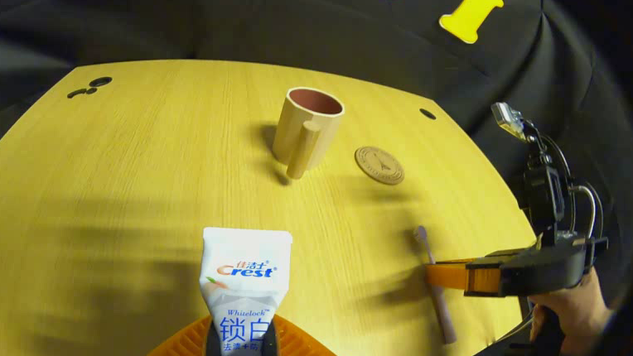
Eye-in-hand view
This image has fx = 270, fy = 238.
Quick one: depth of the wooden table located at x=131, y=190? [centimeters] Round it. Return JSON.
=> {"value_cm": 26}
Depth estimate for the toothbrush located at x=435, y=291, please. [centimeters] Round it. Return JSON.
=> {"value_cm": 30}
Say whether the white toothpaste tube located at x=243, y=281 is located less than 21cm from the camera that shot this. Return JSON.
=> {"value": true}
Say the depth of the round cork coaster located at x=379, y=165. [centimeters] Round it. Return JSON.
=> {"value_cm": 44}
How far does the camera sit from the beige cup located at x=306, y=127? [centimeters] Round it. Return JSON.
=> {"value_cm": 28}
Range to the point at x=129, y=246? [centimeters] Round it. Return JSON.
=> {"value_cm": 21}
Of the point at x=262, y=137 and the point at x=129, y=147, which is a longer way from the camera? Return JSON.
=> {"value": "point at x=262, y=137"}
